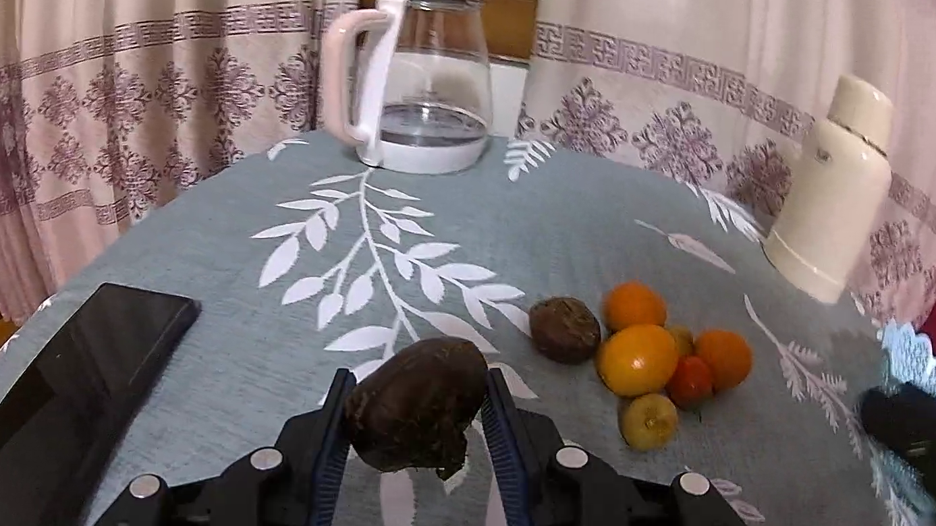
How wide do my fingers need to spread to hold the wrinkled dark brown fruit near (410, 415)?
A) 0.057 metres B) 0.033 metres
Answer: B
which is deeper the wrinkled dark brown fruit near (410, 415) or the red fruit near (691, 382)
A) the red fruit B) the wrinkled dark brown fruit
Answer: A
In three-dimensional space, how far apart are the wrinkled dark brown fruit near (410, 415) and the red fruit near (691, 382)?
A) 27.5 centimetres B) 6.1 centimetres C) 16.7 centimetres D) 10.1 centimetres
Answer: C
